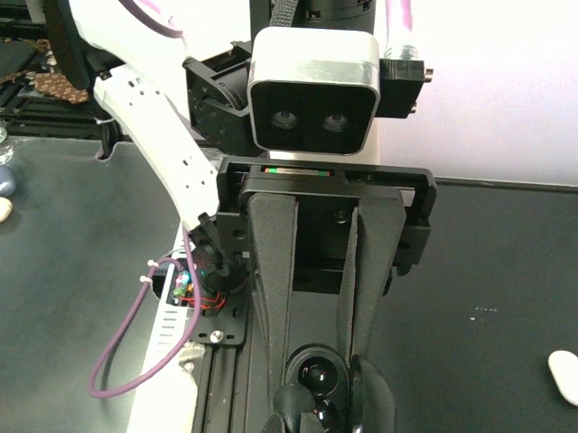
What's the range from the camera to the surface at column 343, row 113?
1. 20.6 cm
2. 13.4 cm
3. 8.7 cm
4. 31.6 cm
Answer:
2
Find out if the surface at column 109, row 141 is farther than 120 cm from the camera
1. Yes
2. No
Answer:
2
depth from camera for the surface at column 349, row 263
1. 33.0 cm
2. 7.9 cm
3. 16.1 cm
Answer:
3
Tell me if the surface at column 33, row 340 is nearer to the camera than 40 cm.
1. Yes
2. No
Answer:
2
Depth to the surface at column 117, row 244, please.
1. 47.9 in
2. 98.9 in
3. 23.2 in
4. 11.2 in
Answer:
3
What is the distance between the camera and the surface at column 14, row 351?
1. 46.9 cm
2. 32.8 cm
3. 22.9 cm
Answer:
1
